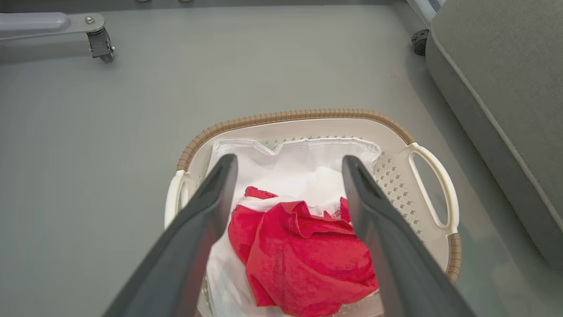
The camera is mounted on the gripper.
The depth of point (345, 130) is 0.372 m.
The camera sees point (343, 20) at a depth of 0.667 m.
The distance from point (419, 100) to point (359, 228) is 0.588 m.
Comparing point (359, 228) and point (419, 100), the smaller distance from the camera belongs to point (359, 228).
